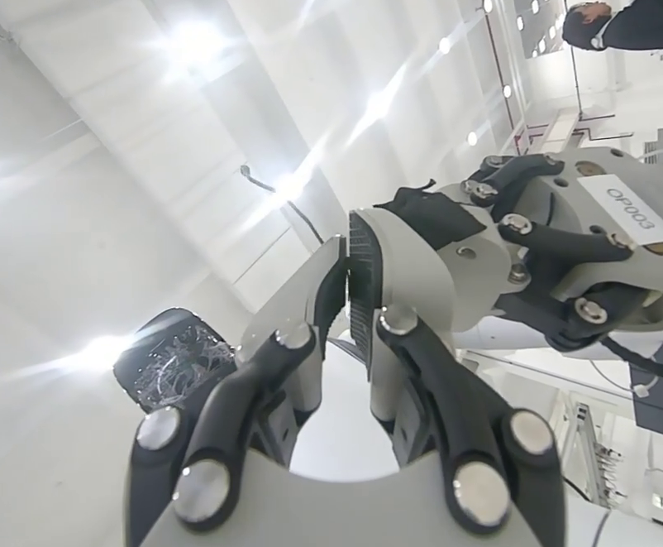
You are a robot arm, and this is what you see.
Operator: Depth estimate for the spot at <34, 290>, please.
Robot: 4.53 m or so.
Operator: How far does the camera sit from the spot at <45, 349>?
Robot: About 4.74 m from the camera.
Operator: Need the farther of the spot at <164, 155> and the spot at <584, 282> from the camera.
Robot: My answer is the spot at <164, 155>.
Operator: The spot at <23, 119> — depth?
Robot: Roughly 4.18 m.
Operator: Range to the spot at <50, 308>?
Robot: Estimated at 4.67 m.
